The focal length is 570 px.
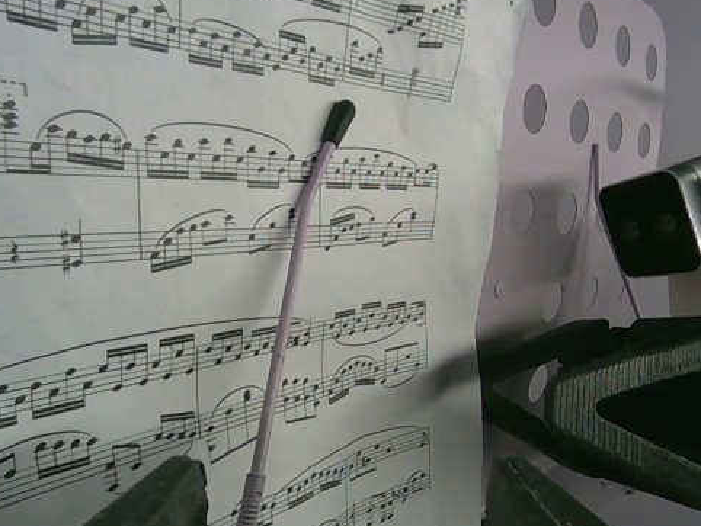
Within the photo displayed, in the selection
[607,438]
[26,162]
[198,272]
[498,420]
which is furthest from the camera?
[498,420]

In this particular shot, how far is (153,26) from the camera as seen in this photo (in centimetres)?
11.8

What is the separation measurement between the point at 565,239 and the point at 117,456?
0.221m

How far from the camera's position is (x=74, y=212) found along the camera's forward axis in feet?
0.366

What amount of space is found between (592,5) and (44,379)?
0.864ft

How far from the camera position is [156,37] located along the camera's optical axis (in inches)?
4.66

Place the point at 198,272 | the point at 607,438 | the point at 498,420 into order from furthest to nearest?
the point at 498,420 → the point at 607,438 → the point at 198,272

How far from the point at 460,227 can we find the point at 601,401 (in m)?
0.075

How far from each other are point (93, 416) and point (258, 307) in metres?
0.047

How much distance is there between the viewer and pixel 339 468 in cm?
17.9

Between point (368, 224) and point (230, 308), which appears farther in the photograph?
point (368, 224)

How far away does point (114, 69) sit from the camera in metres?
0.113

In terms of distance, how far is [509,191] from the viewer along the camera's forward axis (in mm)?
229

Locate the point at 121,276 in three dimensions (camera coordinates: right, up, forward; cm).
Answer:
(-4.9, -0.3, 12.0)

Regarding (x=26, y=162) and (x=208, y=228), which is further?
(x=208, y=228)

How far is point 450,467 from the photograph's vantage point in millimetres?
217

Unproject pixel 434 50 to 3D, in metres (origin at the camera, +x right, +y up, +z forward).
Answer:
(0.026, 0.067, 0.182)

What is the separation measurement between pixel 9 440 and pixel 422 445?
0.139 m

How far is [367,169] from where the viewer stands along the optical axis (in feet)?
0.553

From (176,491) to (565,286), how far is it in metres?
0.242

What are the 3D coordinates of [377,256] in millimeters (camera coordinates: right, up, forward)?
(8, 2, 178)

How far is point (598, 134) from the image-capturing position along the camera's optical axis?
28.1 cm

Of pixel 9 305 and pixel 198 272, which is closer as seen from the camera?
pixel 9 305
